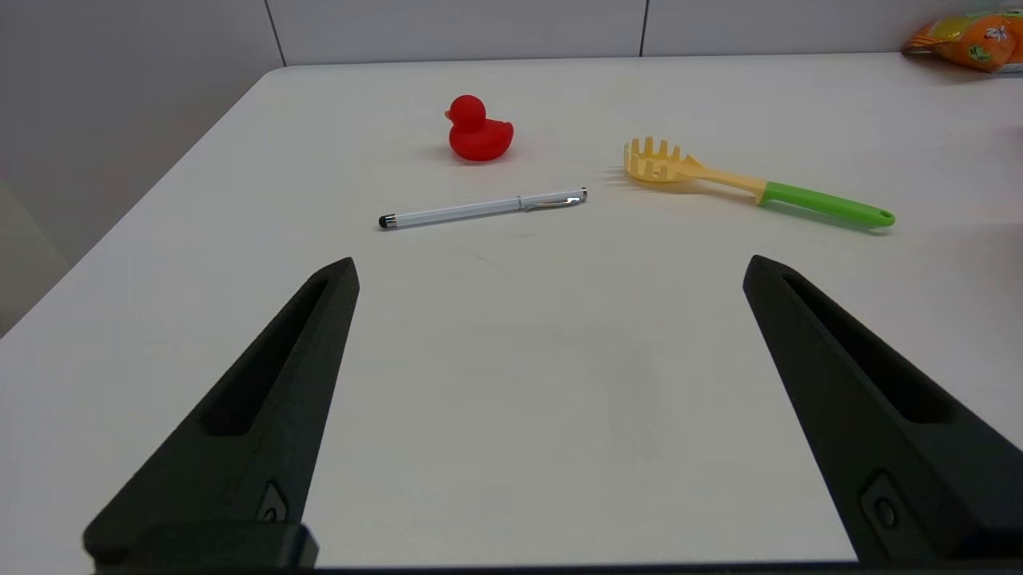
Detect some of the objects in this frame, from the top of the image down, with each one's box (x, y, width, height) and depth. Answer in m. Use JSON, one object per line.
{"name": "orange snack bag", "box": [902, 9, 121, 64], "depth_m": 0.492}
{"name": "red rubber duck", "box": [445, 95, 69, 66], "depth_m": 0.389}
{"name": "yellow green pasta fork", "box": [623, 137, 272, 91], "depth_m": 0.367}
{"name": "white pen", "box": [378, 187, 209, 42], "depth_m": 0.354}

